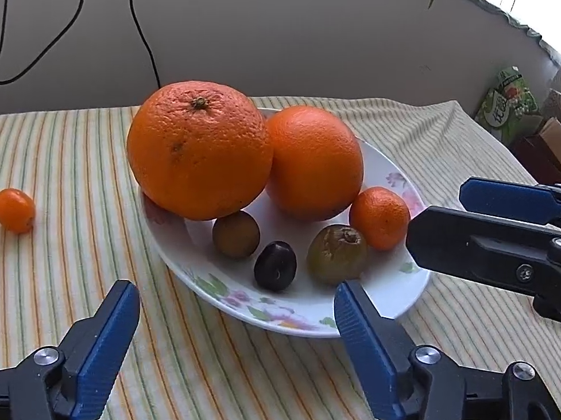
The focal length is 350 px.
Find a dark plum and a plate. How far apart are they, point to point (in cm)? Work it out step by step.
Dark plum: at (275, 265), depth ~ 17.2 cm
Plate: at (393, 305), depth ~ 15.7 cm
Difference in the image plane ~ 6.2 cm
Depth difference = 17.2 - 15.7 = 1.5 cm
Total distance = sqrt(difference in the image plane**2 + depth difference**2) = sqrt(6.2**2 + 1.5**2) = 6.4 cm
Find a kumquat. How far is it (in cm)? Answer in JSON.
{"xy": [14, 209], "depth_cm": 17.3}
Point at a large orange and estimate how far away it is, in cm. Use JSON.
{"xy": [198, 150], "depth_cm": 15.1}
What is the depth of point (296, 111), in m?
0.20
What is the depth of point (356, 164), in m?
0.19
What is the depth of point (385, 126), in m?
0.35
